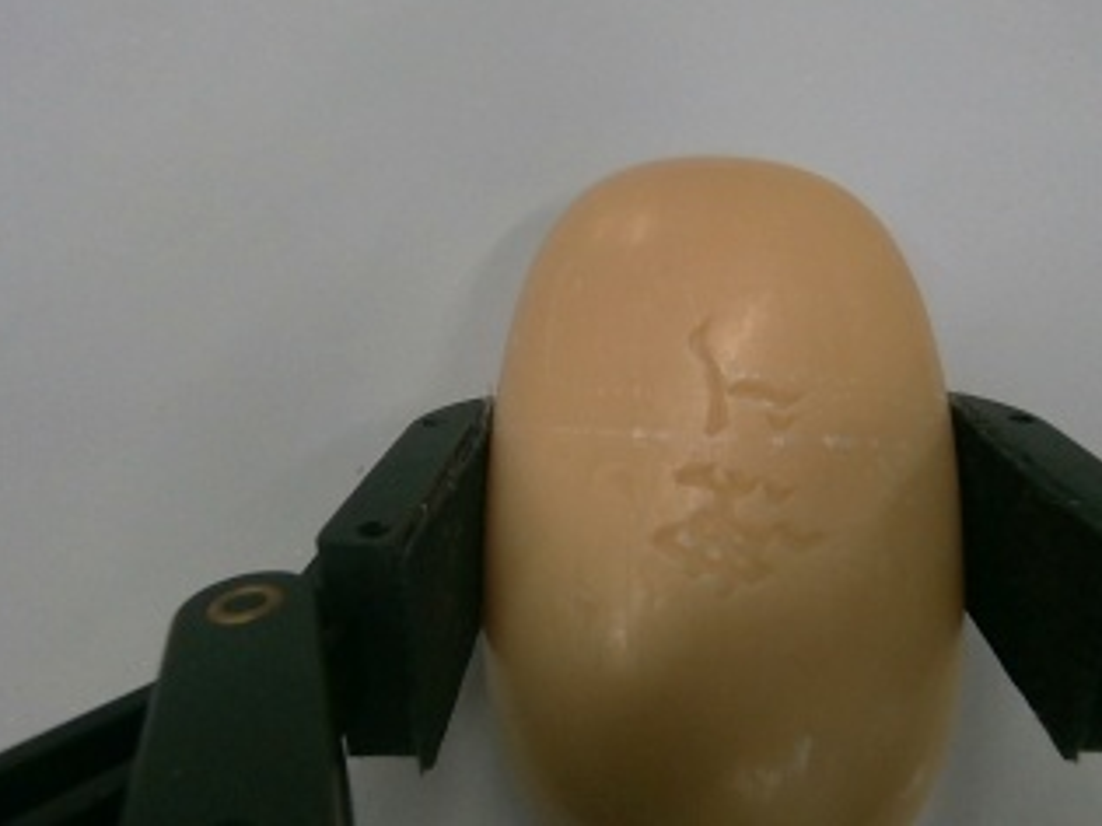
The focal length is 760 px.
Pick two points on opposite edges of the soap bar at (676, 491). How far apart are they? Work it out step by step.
Actual size ≈ 5.0 cm
Edge pixels: (491, 491), (953, 491)
Size in pixels = 953 - 491 = 462 px
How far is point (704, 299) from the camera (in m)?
0.08
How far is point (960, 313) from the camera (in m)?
0.12
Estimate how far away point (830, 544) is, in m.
0.07
